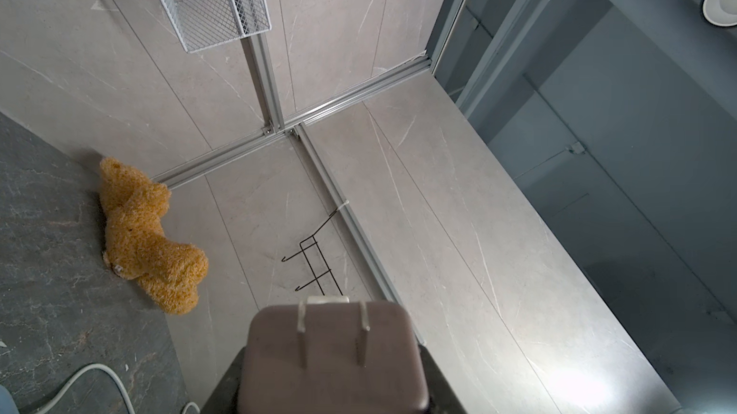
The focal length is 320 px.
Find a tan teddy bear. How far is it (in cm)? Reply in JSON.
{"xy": [169, 267], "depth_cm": 53.0}
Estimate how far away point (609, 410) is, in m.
0.694
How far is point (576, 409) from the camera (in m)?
0.695
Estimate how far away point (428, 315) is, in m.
0.756
